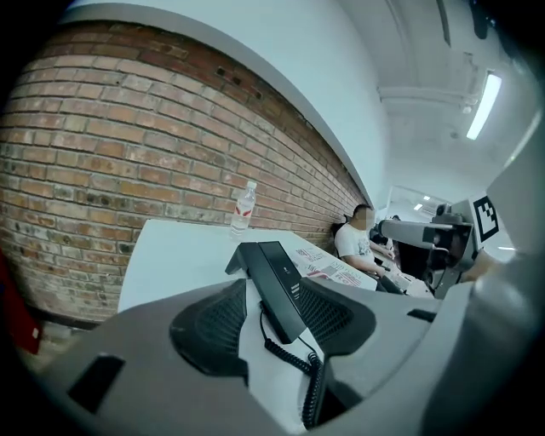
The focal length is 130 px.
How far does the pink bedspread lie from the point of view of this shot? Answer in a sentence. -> I can't find the pink bedspread in this picture.
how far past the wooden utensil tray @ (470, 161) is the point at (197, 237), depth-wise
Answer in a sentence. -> There isn't a wooden utensil tray in this view.
Where in the image do you see the telephone, and how far from the camera (in centimeters)? -> (277, 286), 21.5 cm
Length of the straight line joining the point at (391, 224) and the point at (360, 257)? Answer in a sentence. -> A string stretched from the point at (391, 224) to the point at (360, 257) would measure 113.0 cm.
